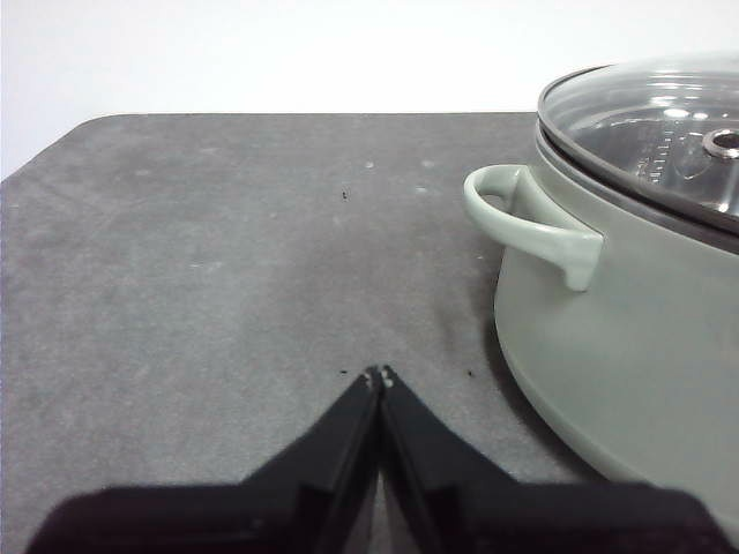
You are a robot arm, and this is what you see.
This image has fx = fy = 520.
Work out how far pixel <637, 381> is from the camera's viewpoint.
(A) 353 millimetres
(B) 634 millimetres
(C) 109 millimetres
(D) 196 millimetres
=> (D) 196 millimetres
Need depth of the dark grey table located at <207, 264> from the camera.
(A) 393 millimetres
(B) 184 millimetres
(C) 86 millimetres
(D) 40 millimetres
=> (A) 393 millimetres
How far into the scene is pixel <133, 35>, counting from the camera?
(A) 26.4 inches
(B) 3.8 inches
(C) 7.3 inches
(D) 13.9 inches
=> (A) 26.4 inches
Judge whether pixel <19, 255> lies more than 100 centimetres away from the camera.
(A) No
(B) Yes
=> (A) No
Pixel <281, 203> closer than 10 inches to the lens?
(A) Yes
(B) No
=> (B) No
